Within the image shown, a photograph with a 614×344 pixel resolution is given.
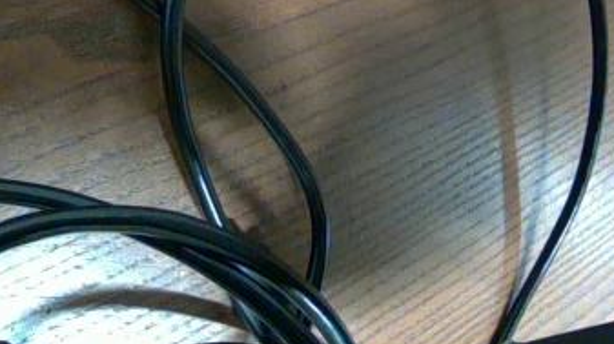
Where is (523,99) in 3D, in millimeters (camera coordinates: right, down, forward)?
(72, -24, 204)

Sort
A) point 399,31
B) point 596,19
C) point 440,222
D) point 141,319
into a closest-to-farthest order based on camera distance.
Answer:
point 141,319 < point 399,31 < point 440,222 < point 596,19

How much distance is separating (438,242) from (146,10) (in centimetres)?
11.6

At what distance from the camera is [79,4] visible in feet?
0.382

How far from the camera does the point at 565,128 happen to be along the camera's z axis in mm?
220

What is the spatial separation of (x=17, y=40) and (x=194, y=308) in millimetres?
73

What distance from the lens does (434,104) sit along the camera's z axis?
18.0cm

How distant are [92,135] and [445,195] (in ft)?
0.367

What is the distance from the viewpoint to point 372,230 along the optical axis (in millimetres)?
173

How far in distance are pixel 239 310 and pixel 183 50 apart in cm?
6.5

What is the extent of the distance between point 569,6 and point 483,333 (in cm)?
11.8

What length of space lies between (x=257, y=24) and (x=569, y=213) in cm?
14.3

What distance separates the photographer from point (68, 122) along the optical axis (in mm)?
119

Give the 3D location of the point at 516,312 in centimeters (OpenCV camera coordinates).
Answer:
(7.4, 5.0, 21.7)

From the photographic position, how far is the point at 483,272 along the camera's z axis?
0.678 ft

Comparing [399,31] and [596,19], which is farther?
[596,19]

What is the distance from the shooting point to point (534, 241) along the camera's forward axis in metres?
0.221

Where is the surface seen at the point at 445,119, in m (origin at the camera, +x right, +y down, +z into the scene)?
(0.042, -0.016, 0.184)

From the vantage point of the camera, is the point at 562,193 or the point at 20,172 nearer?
the point at 20,172

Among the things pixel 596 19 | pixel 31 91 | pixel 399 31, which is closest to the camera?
pixel 31 91

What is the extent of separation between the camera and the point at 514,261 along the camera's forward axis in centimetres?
21.6

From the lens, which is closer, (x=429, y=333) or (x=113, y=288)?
(x=113, y=288)

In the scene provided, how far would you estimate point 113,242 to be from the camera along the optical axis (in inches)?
5.06
